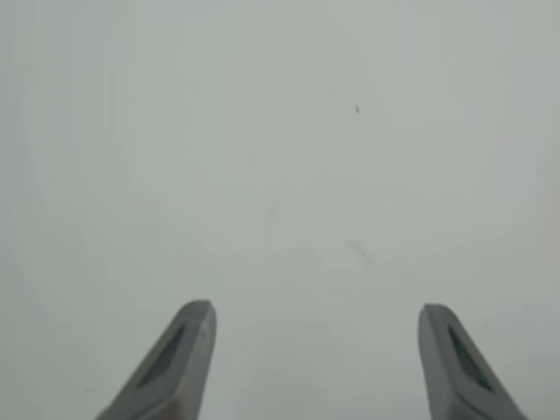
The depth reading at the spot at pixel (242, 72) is 0.573 m.
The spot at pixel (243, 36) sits 0.563 m from the camera.
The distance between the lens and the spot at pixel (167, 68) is 0.584 m.
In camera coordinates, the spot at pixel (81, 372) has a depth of 0.704 m.
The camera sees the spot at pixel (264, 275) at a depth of 0.629 m.
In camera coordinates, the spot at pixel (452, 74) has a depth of 0.539 m.
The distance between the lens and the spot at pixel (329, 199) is 0.592 m.
